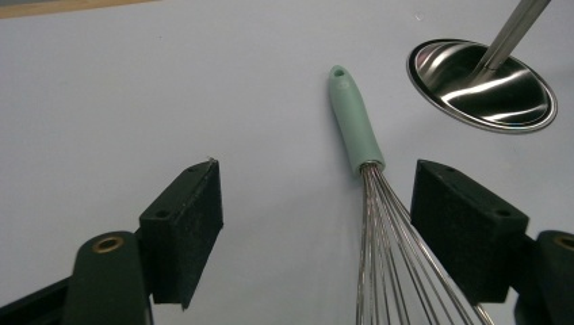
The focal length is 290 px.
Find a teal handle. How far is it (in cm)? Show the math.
Location: (363, 152)
Endpoints: (338, 123), (365, 114)
Size in the image = sqrt((365 - 338)**2 + (123 - 114)**2) = 28 px
Physical size ~ 2.1 cm
Depth = focal length * physical size / size in the image = 290 * 2.1 / 28 = 21.8 cm
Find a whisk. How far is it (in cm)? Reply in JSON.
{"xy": [408, 294], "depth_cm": 16.7}
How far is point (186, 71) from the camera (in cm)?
27.4
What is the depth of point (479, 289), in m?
0.071
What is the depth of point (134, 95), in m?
0.250
